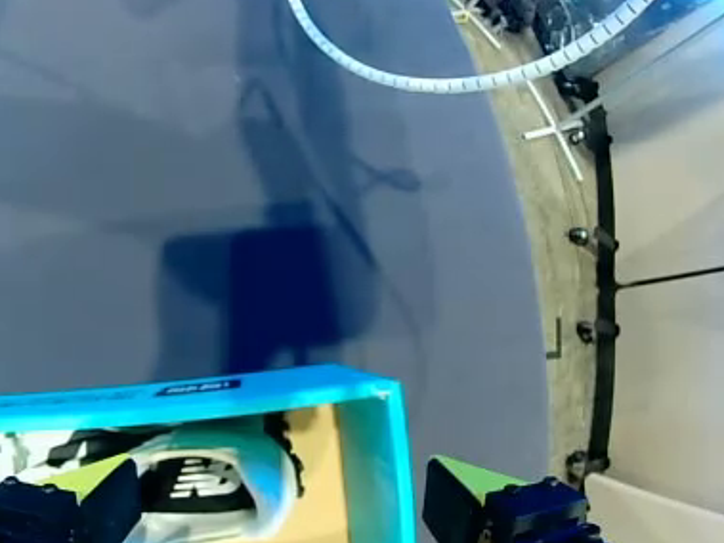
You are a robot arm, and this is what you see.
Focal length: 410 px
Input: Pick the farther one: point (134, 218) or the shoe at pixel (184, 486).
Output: Point (134, 218)
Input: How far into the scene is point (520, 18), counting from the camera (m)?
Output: 1.532 metres
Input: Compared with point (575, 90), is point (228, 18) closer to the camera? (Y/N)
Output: Y
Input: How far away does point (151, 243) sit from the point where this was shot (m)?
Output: 0.312 metres
